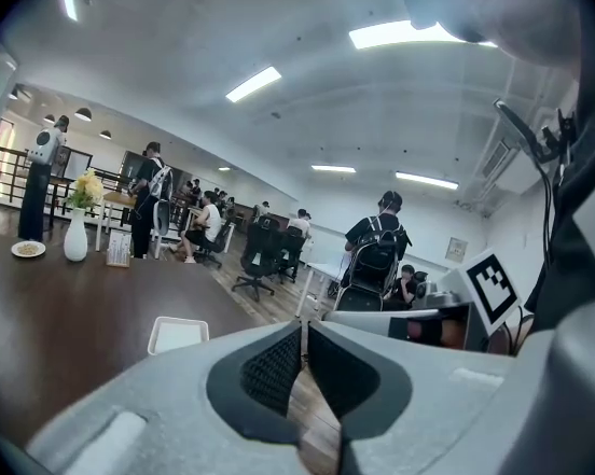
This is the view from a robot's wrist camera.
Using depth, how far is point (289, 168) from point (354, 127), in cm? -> Close to 272.1 cm.
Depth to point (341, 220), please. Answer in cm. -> 458.6 cm.
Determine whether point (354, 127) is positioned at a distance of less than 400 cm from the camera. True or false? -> true
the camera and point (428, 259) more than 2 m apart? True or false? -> true
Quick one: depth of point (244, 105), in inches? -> The depth is 116.0 in.
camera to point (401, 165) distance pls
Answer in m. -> It's about 3.241 m away.
